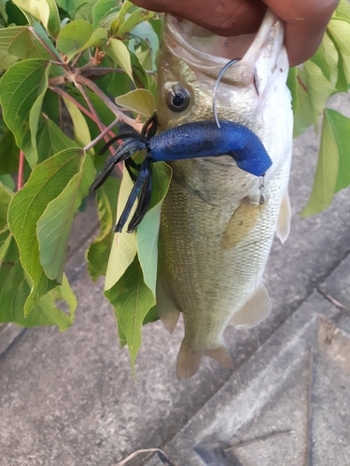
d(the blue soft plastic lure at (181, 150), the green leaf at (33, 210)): 11.8cm
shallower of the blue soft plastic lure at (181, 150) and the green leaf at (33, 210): The blue soft plastic lure
